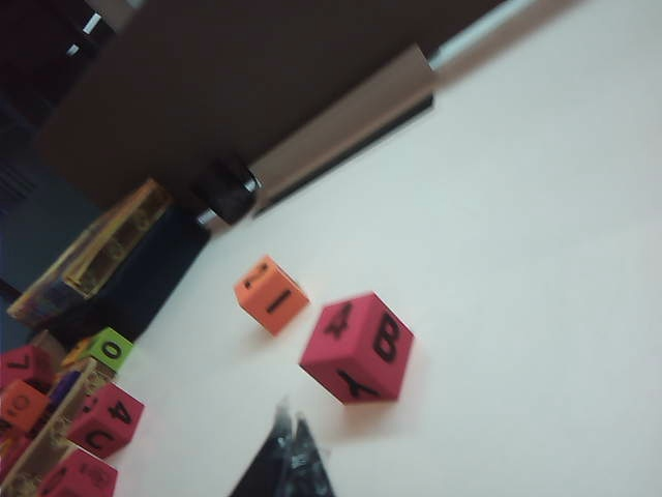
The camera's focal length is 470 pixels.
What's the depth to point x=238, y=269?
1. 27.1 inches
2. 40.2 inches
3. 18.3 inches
1

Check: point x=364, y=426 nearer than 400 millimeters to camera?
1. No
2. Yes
2

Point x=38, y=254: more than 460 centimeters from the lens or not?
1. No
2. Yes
1

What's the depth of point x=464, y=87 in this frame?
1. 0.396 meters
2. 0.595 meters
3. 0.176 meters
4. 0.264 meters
2

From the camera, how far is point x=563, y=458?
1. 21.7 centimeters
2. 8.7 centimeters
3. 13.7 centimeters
1

